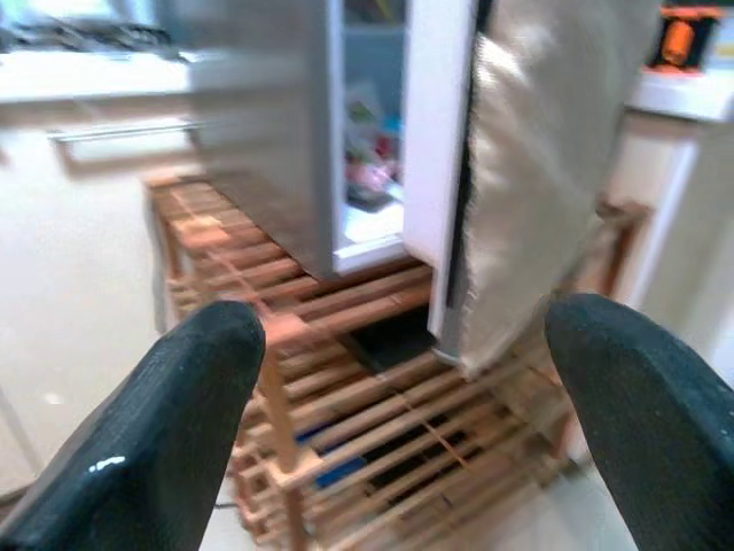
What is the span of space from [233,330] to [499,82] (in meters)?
0.211

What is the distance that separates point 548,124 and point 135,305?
2.458 ft

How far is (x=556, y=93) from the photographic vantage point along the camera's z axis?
273mm

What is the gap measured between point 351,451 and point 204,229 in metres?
0.320

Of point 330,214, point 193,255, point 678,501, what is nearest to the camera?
point 678,501

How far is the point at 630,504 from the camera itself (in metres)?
0.076

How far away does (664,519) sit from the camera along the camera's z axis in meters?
0.068

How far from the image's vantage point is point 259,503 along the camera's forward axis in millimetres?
765

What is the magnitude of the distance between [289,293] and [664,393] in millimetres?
416

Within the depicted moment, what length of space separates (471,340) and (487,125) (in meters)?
0.149

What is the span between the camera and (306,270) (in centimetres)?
48.5

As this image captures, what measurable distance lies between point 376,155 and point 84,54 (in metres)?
0.458

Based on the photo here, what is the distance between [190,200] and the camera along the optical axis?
2.250 feet

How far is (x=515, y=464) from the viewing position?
37.65 inches

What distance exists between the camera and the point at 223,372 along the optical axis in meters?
0.079

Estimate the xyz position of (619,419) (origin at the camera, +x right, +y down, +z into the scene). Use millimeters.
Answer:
(41, 24, 77)

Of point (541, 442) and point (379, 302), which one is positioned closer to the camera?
point (379, 302)

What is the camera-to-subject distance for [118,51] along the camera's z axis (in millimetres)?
703

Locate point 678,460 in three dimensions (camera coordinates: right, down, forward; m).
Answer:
(0.042, 0.025, 0.064)

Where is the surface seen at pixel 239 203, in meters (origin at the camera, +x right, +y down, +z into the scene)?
(-0.182, -0.098, 0.628)

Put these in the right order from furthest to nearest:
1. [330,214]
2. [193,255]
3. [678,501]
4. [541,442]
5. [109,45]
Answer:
[541,442] → [109,45] → [193,255] → [330,214] → [678,501]

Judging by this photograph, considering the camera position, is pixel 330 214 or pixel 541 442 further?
pixel 541 442

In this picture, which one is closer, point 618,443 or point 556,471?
point 618,443
